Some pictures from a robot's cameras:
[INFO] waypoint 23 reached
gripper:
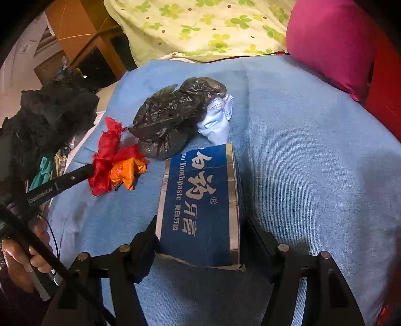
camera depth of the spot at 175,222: 9.4 centimetres
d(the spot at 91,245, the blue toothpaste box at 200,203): 18.8 centimetres
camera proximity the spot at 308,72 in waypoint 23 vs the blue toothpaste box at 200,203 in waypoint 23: the blue toothpaste box at 200,203 in waypoint 23
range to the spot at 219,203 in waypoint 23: 9.2 centimetres
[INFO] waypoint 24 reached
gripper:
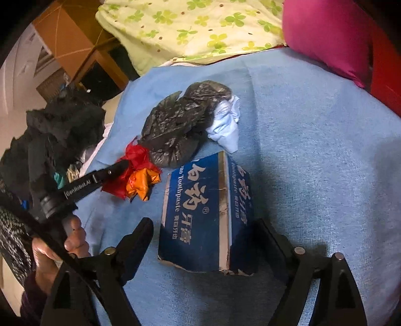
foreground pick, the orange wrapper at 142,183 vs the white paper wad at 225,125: the white paper wad
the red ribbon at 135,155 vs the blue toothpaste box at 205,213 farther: the red ribbon
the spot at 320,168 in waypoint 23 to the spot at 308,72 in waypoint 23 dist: 29.9 centimetres
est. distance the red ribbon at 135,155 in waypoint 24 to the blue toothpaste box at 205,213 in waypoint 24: 15.7 centimetres
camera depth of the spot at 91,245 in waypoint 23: 16.0 centimetres
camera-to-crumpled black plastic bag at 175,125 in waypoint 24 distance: 14.5 centimetres
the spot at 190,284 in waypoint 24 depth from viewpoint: 11.2 centimetres
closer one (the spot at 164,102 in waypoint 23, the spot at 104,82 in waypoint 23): the spot at 164,102 in waypoint 23
